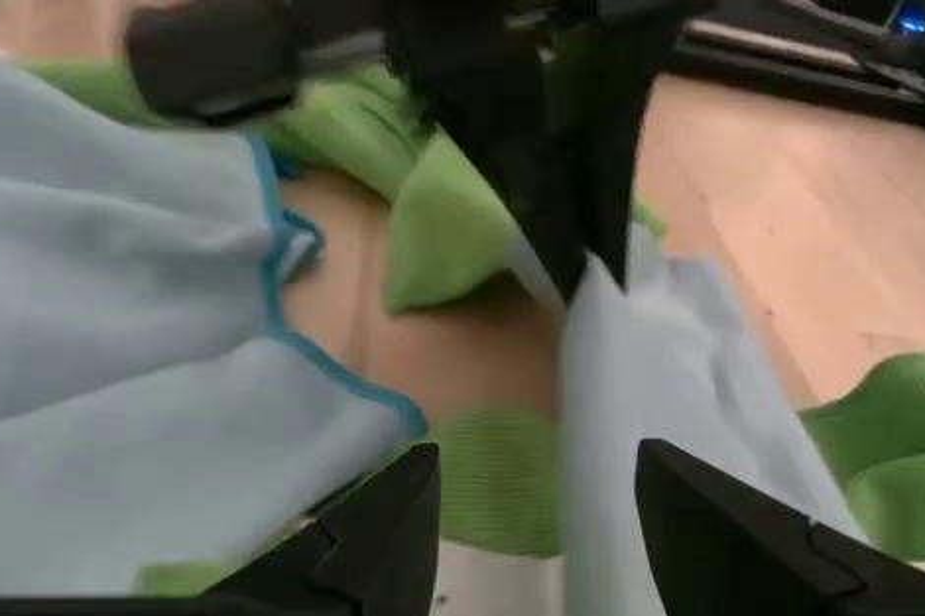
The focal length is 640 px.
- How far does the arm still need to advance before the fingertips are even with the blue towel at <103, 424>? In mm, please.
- ~52mm
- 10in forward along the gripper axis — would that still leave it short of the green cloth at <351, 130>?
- nope
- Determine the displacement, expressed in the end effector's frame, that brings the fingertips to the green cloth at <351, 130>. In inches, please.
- left: 2.6in, up: 2.0in, forward: 8.1in
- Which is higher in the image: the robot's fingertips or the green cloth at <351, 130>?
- the green cloth at <351, 130>
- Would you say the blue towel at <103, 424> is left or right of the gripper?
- left
